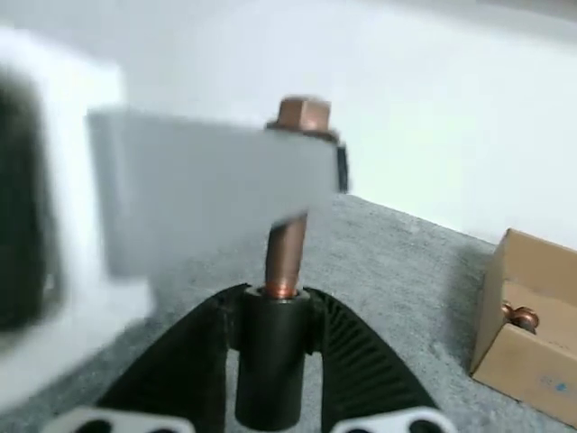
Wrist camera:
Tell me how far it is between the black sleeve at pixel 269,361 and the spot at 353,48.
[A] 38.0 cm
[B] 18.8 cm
[A]
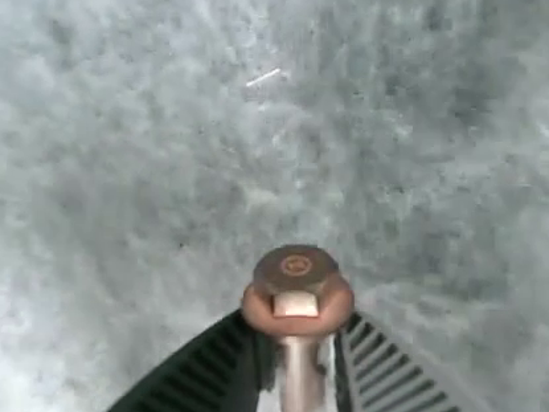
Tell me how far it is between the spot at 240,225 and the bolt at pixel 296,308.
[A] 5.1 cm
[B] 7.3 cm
[A]
